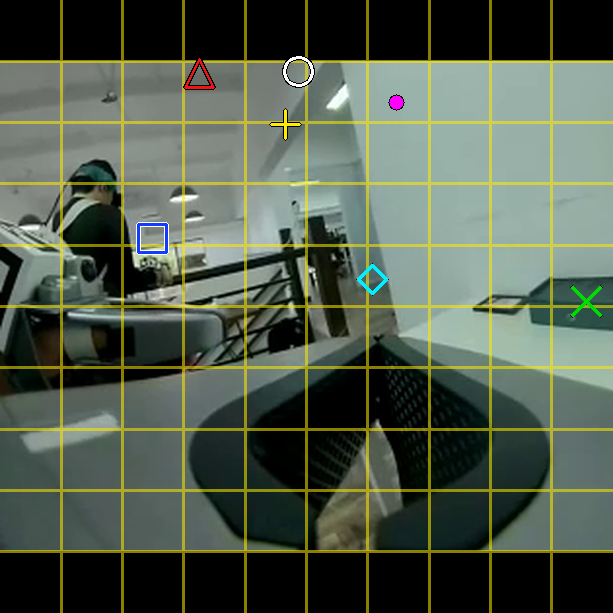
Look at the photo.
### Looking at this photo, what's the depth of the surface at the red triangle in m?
3.19 m.

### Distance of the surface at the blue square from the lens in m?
5.11 m.

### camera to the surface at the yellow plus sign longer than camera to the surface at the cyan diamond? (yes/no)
No.

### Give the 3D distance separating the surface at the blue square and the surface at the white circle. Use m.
4.35 m.

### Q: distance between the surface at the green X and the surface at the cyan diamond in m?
4.03 m.

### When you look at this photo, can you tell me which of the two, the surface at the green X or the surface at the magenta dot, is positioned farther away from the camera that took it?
The surface at the magenta dot.

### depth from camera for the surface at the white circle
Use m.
1.67 m.

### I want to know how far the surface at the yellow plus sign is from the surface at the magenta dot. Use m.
1.59 m.

